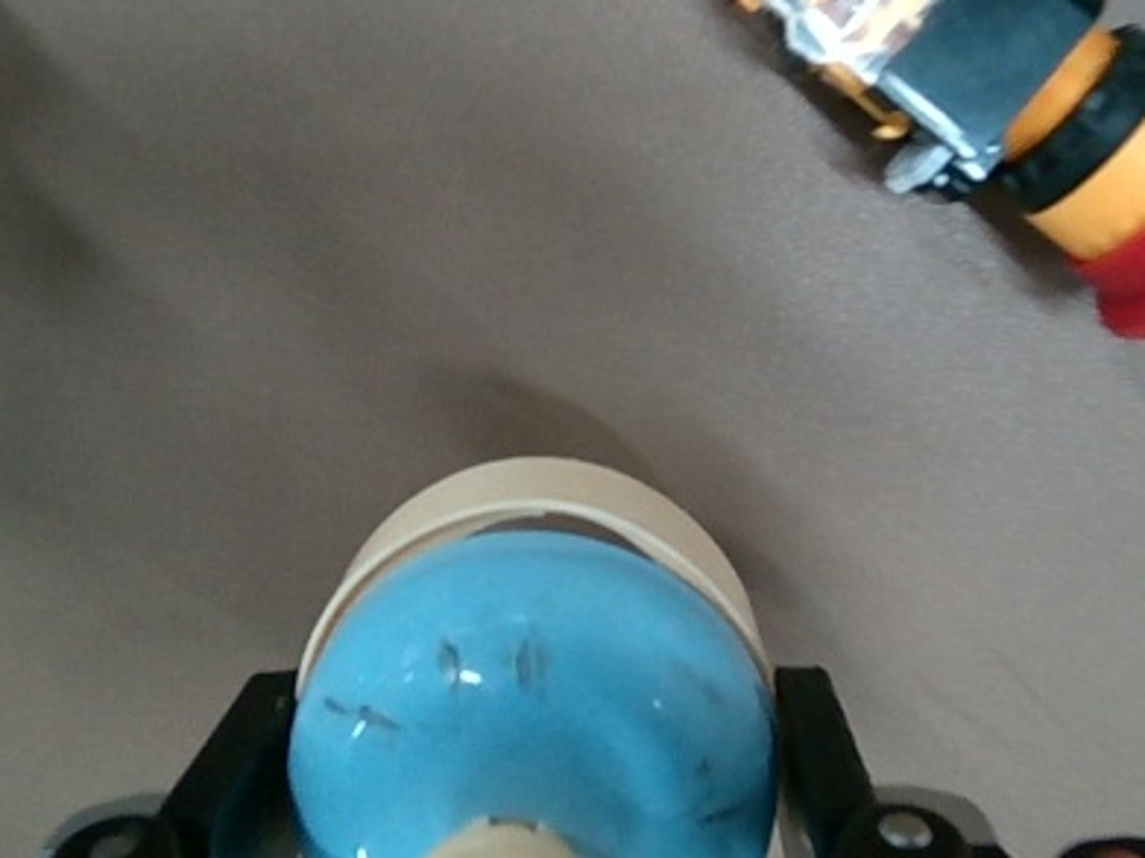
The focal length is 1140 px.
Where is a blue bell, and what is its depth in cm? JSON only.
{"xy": [537, 754], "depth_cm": 11.7}
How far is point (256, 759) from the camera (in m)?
0.13
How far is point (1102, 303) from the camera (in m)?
0.16
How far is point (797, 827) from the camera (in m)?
0.13
